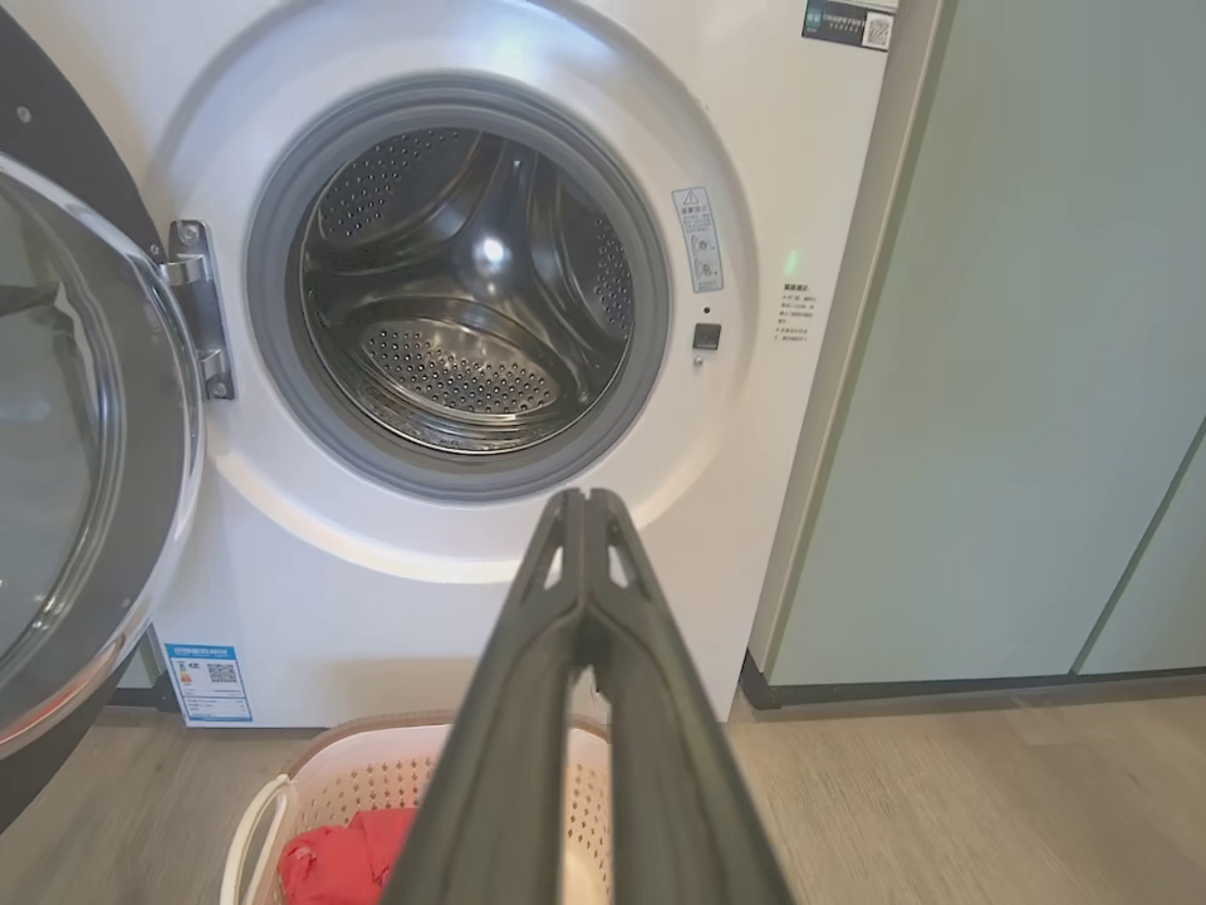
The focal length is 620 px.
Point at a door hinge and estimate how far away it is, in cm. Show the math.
Position in the image: (190, 265)
Endpoints: (178, 220), (216, 399)
Size in the image = √((216 - 178)² + (399 - 220)²) = 183 px
True size ≈ 13.9 cm
Depth = focal length × true size / size in the image = 620 × 13.9 / 183 = 47.1 cm
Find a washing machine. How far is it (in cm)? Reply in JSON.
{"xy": [290, 278], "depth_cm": 47.7}
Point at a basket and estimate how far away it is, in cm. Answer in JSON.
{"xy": [363, 768], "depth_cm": 53.6}
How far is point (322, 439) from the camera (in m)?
0.535
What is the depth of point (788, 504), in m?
0.619
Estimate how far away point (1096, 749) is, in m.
0.763
